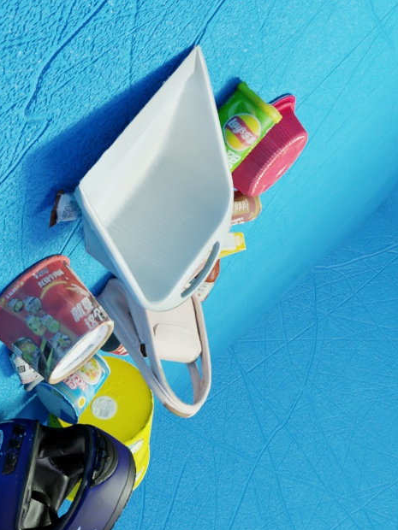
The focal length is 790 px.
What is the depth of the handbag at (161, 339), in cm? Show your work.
Edges: (109, 279), (198, 411)
True size ≈ 25.2 cm
Size in pixels = √((198 - 109)² + (411 - 279)²) = 159 px
Depth = focal length · true size / size in pixels = 790 · 25.2 / 159 = 125.2 cm
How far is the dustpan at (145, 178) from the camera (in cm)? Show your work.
Edges: (198, 48), (153, 310)
True size ≈ 30.1 cm
Size in pixels = √((198 - 153)² + (310 - 48)²) = 266 px
Depth = focal length · true size / size in pixels = 790 · 30.1 / 266 = 89.4 cm
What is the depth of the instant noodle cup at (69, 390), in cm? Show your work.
Edges: (41, 403), (109, 370)
True size ≈ 13.3 cm
Size in pixels = √((109 - 41)² + (403 - 370)²) = 76 px
Depth = focal length · true size / size in pixels = 790 · 13.3 / 76 = 138.2 cm
